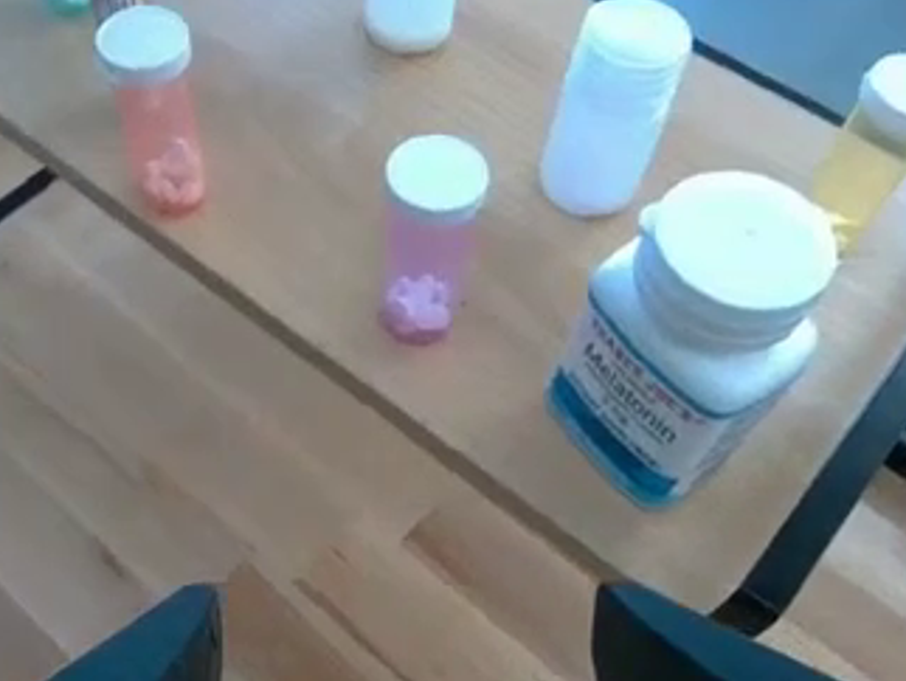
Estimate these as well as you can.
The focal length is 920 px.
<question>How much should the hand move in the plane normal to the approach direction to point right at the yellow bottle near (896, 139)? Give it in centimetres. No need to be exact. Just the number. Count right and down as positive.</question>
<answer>(15, -5)</answer>
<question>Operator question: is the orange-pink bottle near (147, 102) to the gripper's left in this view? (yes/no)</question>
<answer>yes</answer>
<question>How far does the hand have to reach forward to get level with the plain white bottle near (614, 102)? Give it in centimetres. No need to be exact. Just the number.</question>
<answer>19</answer>
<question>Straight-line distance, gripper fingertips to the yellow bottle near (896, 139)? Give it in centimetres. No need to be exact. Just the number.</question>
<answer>24</answer>
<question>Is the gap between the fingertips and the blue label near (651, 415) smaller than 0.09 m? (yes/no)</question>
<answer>no</answer>
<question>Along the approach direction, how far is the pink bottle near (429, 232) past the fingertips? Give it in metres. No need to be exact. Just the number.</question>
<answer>0.15</answer>
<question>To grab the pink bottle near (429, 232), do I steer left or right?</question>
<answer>right</answer>
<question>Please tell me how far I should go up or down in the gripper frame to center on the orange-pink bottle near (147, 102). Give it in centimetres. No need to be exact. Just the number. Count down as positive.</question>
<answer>-6</answer>
